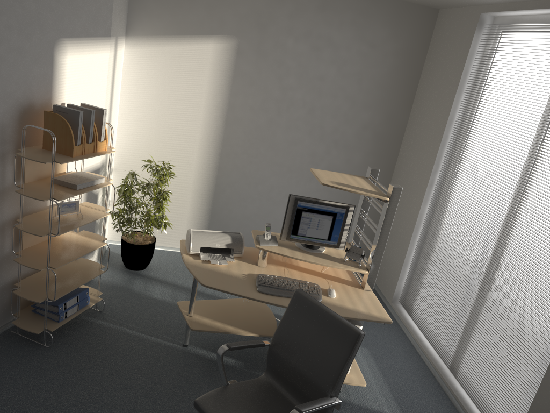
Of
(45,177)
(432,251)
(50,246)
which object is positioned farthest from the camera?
(432,251)

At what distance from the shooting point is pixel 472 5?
4174 mm

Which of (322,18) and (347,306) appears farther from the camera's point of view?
(322,18)

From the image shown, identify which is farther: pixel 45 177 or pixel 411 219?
pixel 411 219

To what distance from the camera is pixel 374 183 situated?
3835 mm

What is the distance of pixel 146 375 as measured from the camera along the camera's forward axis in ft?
11.0

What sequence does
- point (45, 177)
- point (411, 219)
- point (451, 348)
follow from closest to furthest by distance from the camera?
point (45, 177)
point (451, 348)
point (411, 219)

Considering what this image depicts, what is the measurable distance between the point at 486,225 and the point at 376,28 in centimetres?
229

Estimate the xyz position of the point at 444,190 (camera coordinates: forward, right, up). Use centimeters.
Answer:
(441, 157, 15)

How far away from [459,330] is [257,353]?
1667 millimetres

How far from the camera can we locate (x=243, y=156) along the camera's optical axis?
5048 millimetres

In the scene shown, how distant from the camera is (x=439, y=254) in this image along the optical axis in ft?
14.3

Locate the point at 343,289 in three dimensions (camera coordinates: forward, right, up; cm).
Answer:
(356, 51, -62)

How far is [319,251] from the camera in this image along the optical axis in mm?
3703

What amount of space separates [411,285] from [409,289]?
0.06 metres

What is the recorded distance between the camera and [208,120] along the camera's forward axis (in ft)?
16.0

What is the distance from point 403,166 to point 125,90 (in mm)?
2967

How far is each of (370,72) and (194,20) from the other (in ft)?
6.03

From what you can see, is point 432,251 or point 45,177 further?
point 432,251

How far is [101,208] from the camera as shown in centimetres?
372

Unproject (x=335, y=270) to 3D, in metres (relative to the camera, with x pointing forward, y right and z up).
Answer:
(3.84, 0.49, -0.52)

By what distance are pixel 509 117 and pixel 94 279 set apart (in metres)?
3.86

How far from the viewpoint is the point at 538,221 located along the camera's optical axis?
10.5 feet
